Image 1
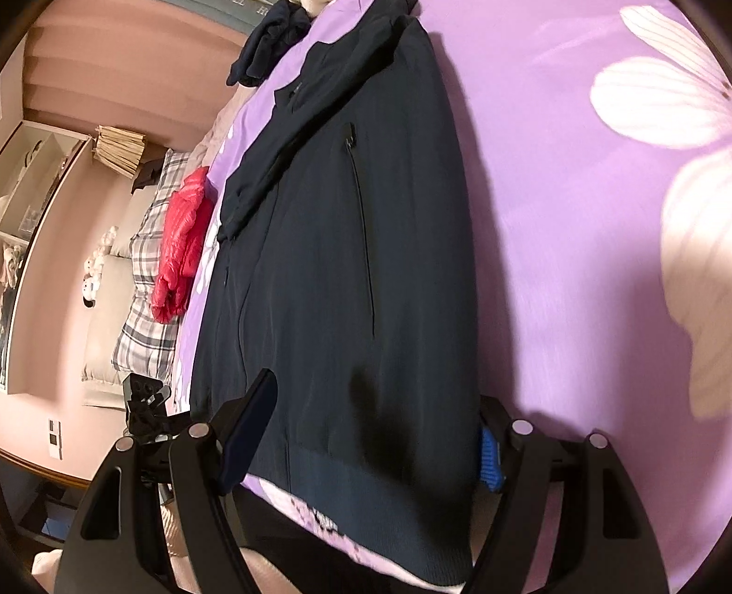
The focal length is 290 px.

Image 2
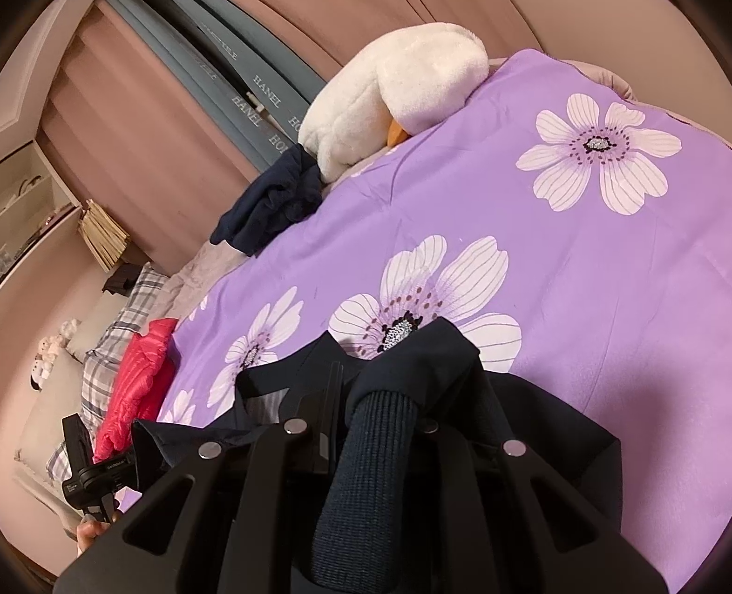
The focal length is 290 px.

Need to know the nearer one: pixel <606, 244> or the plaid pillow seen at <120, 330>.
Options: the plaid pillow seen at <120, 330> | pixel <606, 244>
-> pixel <606, 244>
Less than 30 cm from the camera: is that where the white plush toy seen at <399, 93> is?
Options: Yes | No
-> No
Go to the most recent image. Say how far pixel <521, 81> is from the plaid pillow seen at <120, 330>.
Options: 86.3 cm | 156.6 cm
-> 156.6 cm
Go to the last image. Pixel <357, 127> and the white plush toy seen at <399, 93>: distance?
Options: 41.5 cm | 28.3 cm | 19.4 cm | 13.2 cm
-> 13.2 cm
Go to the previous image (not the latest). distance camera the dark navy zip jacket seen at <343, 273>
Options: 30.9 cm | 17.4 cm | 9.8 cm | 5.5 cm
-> 17.4 cm
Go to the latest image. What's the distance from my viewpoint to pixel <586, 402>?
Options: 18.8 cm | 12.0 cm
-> 12.0 cm
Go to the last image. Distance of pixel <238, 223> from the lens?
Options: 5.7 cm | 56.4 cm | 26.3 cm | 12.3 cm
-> 56.4 cm
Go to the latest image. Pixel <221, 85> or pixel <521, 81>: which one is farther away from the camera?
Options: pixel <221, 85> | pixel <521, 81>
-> pixel <221, 85>
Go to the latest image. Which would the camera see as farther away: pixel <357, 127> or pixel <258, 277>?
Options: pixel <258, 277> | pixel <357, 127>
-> pixel <258, 277>
